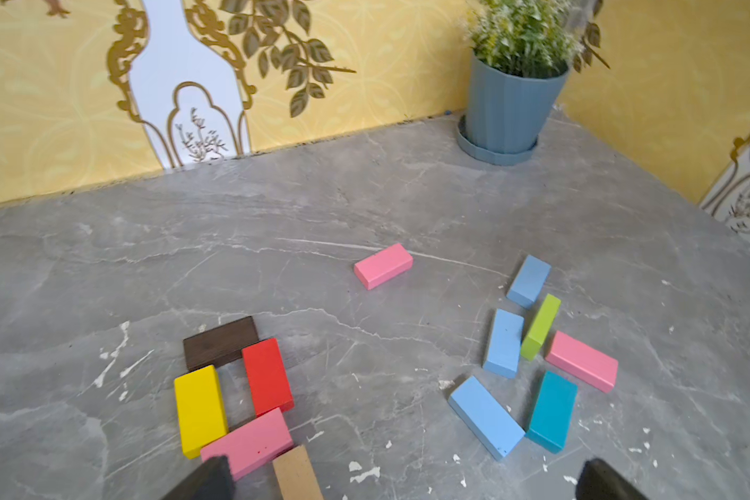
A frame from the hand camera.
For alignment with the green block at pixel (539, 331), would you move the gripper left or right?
right
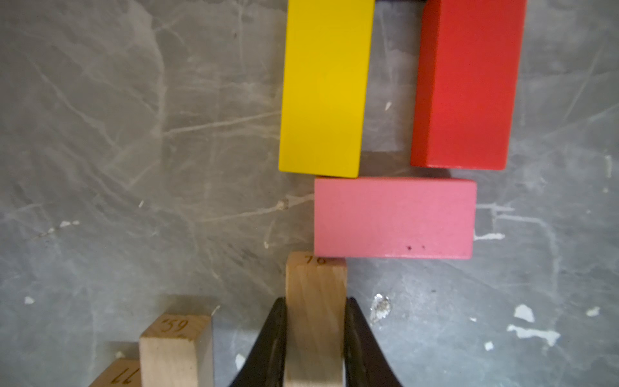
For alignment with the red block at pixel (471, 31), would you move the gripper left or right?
right
